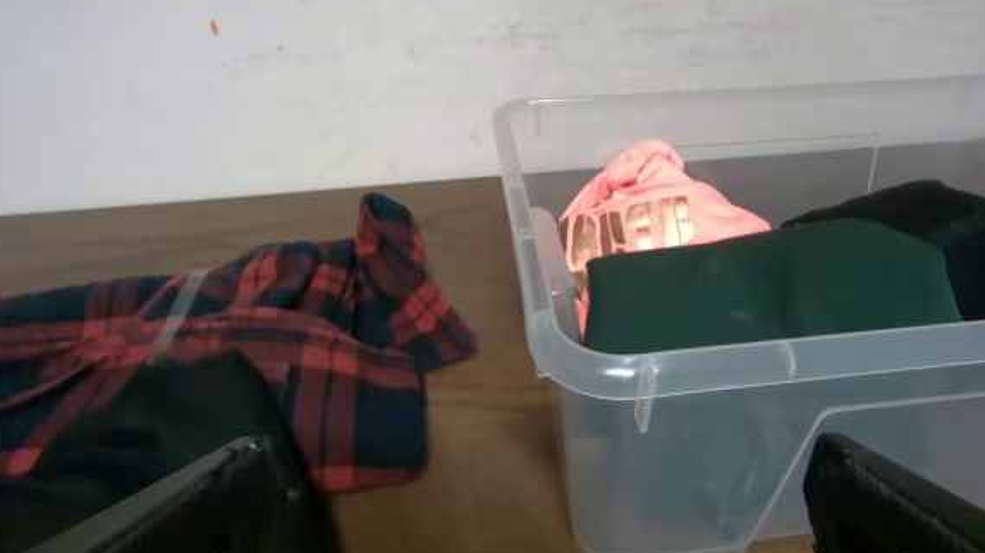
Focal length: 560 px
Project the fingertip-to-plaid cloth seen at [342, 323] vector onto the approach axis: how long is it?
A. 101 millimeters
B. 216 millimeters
B.

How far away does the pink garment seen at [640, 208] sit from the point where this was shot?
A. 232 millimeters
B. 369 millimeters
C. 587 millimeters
B.

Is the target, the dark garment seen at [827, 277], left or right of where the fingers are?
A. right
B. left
A.

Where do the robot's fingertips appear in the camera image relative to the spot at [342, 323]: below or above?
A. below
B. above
A.

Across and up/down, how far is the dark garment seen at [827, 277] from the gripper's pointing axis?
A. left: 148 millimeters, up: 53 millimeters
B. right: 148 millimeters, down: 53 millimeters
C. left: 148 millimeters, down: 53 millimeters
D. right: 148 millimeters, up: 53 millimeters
B.

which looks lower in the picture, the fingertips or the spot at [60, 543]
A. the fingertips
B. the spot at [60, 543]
B.

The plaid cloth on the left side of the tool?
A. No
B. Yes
B.

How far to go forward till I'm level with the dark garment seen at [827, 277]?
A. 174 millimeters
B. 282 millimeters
A.

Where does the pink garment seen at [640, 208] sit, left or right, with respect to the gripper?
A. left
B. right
B.

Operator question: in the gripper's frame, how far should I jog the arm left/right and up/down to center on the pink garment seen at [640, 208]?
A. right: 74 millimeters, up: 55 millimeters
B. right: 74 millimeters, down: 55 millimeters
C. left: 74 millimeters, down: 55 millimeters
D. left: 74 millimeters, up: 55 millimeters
B.

